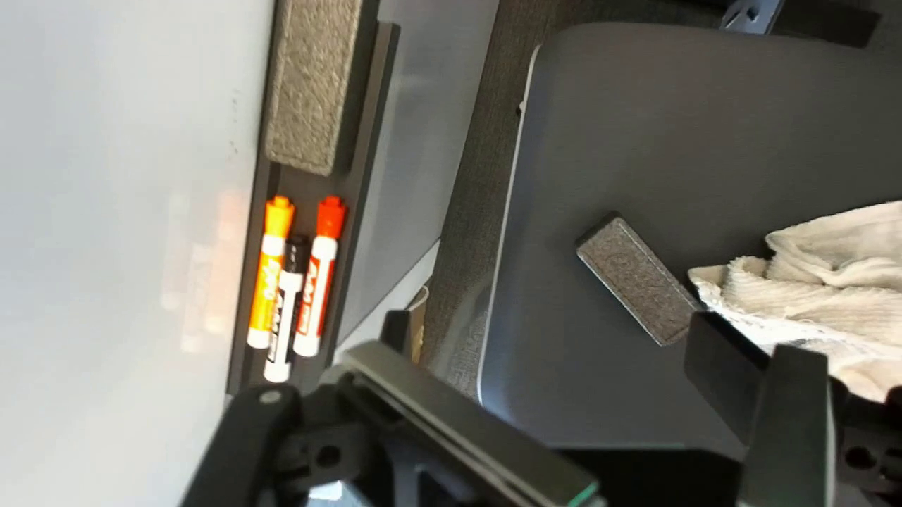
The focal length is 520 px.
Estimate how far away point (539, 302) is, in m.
0.525
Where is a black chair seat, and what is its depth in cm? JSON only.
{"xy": [598, 140], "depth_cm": 47.1}
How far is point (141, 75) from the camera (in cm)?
24.3
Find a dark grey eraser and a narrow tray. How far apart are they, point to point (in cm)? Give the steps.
Dark grey eraser: at (638, 278), depth ≈ 45.7 cm
Narrow tray: at (303, 181), depth ≈ 36.4 cm
Gap across the image ≈ 27.8 cm
Depth gap = 45.7 - 36.4 = 9.3 cm
Straight-line distance = √(gap across the image² + depth gap²) = √(27.8² + 9.3²) = 29.3 cm
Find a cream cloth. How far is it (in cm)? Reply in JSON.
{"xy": [846, 282], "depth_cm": 40.0}
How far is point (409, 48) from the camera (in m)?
0.661
